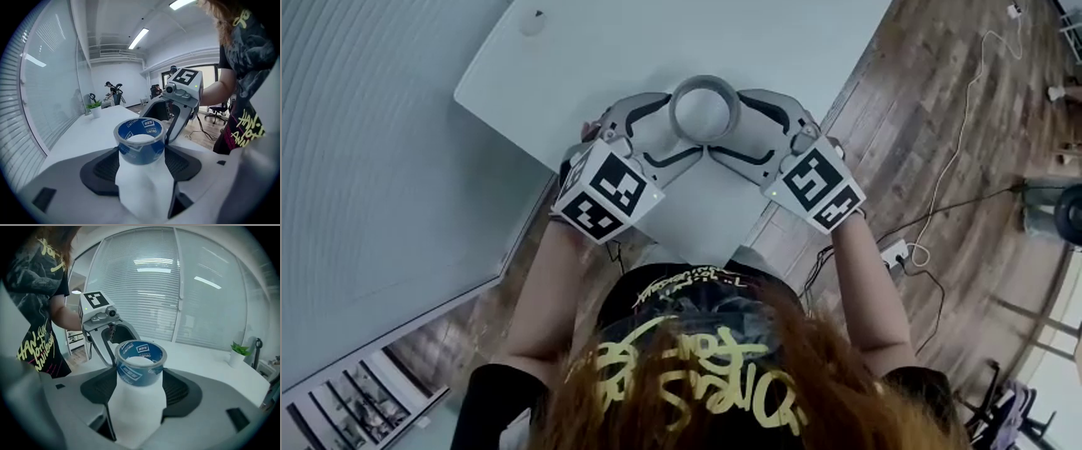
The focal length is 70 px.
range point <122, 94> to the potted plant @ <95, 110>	322 cm
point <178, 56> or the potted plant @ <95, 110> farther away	point <178, 56>
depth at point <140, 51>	287 cm
